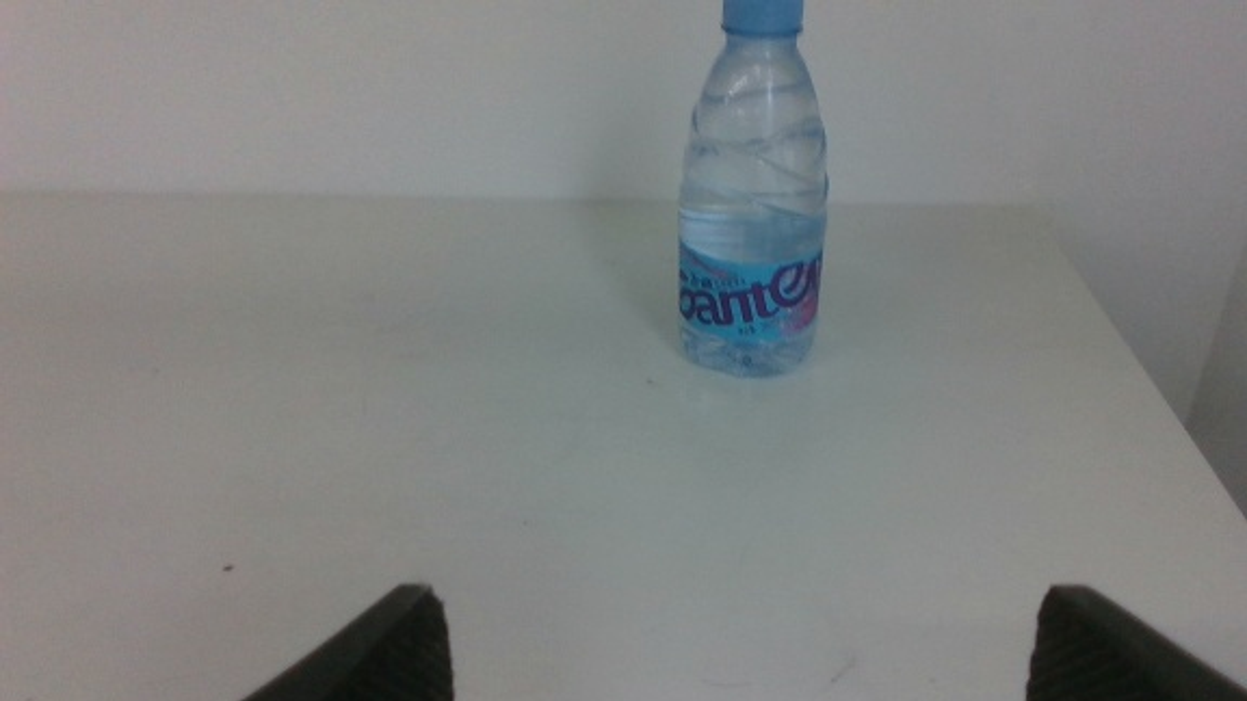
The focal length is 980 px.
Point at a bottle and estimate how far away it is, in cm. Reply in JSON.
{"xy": [752, 193], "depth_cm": 40.9}
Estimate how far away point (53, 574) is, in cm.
34.7
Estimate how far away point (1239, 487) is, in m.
0.659
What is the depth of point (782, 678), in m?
0.308
